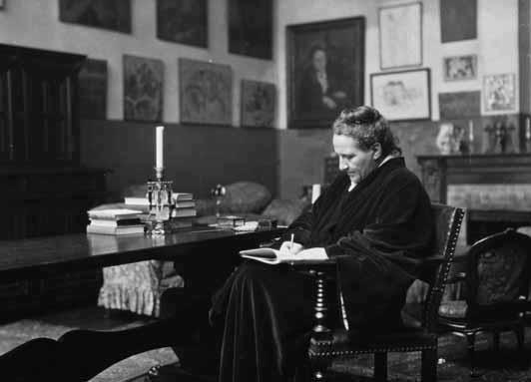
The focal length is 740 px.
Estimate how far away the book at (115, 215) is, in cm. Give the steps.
Endpoints: (87, 214), (142, 214)
Physical span ≈ 31.4 cm
Span in the image = 142 - 87 = 55 px
Depth = focal length · physical span / span in the image = 740 · 31.4 / 55 = 422.5 cm
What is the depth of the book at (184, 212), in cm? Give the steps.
Endpoints: (171, 213), (196, 212)
Physical span ≈ 15.6 cm
Span in the image = √((196 - 171)² + (213 - 212)²) = 25 px
Depth = focal length · physical span / span in the image = 740 · 15.6 / 25 = 461.8 cm
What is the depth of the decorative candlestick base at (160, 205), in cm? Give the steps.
Endpoints: (159, 168), (162, 234)
Physical span ≈ 38.7 cm
Span in the image = √((162 - 159)² + (234 - 168)²) = 66 px
Depth = focal length · physical span / span in the image = 740 · 38.7 / 66 = 433.9 cm
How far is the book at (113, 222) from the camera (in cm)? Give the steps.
Endpoints: (89, 222), (141, 222)
Physical span ≈ 30.0 cm
Span in the image = 141 - 89 = 52 px
Depth = focal length · physical span / span in the image = 740 · 30.0 / 52 = 426.9 cm
